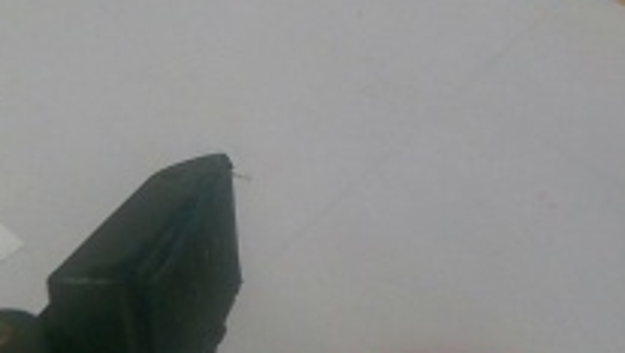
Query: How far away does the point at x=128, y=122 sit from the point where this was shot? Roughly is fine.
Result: The camera is separated from the point at x=128, y=122 by 27 cm.
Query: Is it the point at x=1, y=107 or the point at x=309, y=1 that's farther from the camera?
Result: Of the point at x=1, y=107 and the point at x=309, y=1, the camera is farther from the point at x=309, y=1.
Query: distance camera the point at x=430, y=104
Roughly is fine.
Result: The camera is separated from the point at x=430, y=104 by 30 cm.
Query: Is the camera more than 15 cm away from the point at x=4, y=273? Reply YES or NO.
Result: YES.
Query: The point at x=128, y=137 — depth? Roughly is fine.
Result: The camera depth at the point at x=128, y=137 is 26 cm.
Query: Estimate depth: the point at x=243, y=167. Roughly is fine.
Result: From where the picture was taken, the point at x=243, y=167 is about 26 cm away.
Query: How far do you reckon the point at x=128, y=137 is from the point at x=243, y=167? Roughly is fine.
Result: Going straight from the point at x=128, y=137 to the point at x=243, y=167 covers 5 cm.
